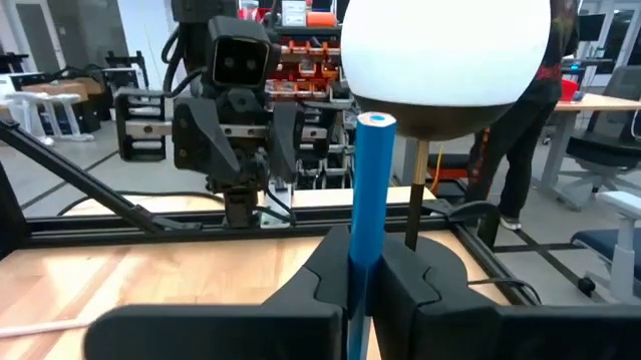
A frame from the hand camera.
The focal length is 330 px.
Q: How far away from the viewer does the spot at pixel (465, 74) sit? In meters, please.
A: Somewhere near 0.272 m.
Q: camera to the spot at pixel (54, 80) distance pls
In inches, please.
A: Depth: 162.2 in.
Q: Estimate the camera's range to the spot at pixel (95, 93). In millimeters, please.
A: Its depth is about 4353 mm.
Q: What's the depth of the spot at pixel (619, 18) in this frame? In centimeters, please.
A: Its depth is about 377.7 cm.
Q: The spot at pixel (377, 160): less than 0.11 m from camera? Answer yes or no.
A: yes
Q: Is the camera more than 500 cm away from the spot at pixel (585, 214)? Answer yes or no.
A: no
